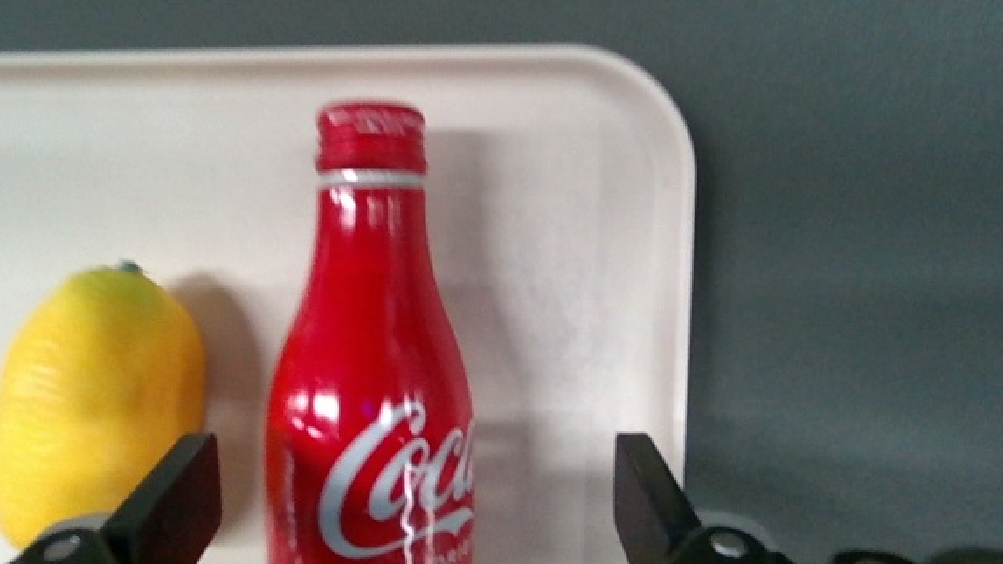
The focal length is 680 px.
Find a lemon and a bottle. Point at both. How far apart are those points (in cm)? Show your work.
Lemon: pixel (103, 371), depth ≈ 15.9 cm
Bottle: pixel (367, 425), depth ≈ 14.8 cm
Gap across the image ≈ 6.5 cm
Depth gap = 15.9 − 14.8 = 1.1 cm
Total distance = √(gap across the image² + depth gap²) = √(6.5² + 1.1²) = 6.6 cm
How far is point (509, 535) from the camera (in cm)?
19.2
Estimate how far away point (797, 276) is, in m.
0.18
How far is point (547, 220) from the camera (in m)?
0.20
